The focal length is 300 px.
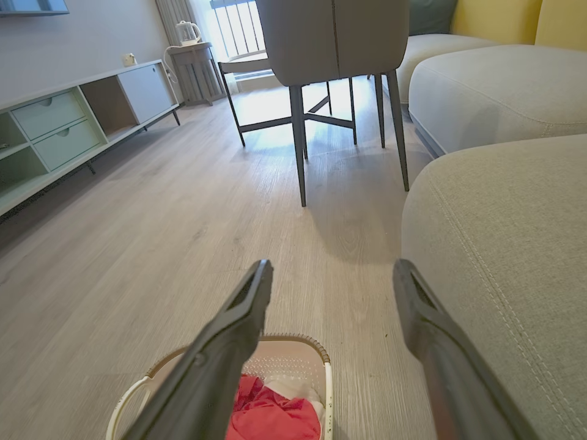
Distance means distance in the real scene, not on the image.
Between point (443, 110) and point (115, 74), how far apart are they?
6.575 feet

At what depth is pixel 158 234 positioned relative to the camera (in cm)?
119.5

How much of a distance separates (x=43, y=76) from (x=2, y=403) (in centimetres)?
207.4

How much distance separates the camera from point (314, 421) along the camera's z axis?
0.46m

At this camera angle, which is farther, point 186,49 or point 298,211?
point 186,49

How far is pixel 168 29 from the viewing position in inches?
130.52

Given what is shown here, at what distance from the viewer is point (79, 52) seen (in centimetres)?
230.9

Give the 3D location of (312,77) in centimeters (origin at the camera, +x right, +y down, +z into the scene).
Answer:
(6.1, -44.5, 93.2)

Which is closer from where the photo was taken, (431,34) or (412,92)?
(412,92)

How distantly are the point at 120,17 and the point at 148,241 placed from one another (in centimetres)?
261.8

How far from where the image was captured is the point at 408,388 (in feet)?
1.70

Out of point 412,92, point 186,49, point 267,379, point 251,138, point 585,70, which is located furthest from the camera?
point 186,49

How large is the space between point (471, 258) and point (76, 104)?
82.31 inches

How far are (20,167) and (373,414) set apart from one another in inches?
73.61

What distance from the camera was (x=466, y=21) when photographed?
6.209 feet

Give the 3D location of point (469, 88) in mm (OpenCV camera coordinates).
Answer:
(526, -394, 832)

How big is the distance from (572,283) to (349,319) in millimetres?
488

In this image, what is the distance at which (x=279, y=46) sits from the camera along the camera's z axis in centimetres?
88.7

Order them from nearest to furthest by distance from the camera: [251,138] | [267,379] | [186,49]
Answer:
[267,379]
[251,138]
[186,49]

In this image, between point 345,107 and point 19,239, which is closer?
point 19,239

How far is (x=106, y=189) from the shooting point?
1.74 metres

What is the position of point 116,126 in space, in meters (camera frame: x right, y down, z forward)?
(-1.202, -0.644, 2.182)

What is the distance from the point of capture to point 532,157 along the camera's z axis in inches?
14.86
